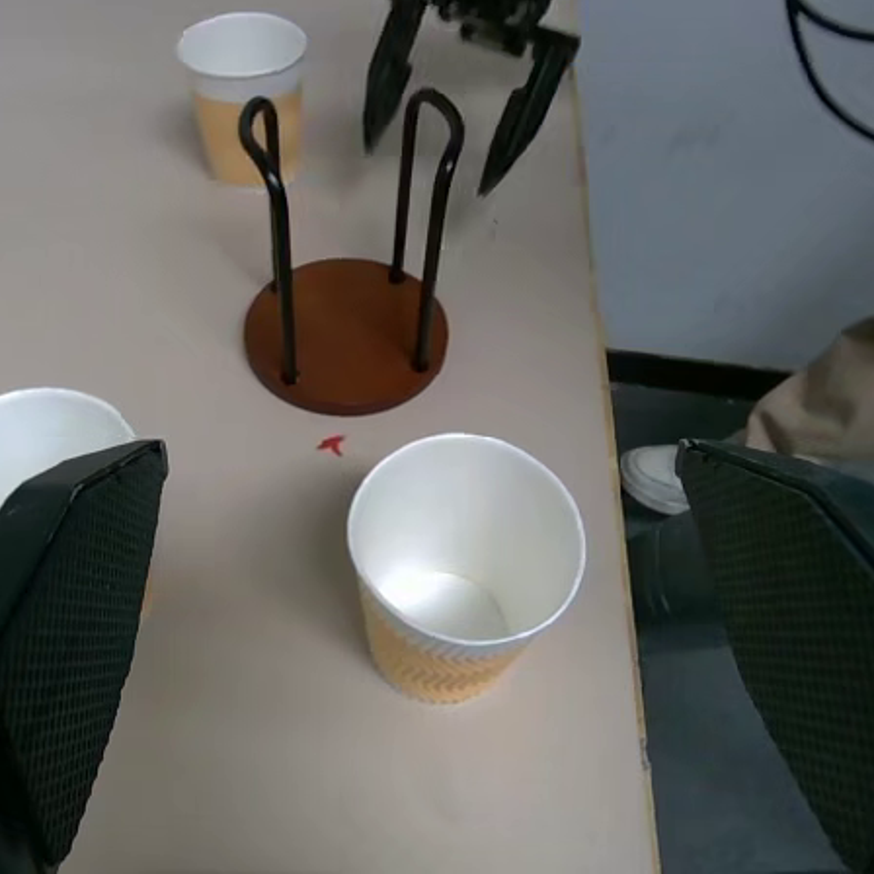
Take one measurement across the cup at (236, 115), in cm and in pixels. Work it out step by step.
Actual span ~ 9.5 cm
Edges: (231, 182), (245, 13)
Span in the image = sqrt((245 - 231)**2 + (182 - 13)**2) = 170 px
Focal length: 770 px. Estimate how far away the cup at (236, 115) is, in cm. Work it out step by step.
Distance = focal length * actual span / span in the image = 770 * 9.5 / 170 = 43.0 cm
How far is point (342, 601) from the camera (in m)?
0.312
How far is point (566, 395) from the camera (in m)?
0.375
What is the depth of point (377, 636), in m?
0.266
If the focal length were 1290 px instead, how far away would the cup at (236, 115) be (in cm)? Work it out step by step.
Distance = focal length * actual span / span in the image = 1290 * 9.5 / 170 = 72.1 cm
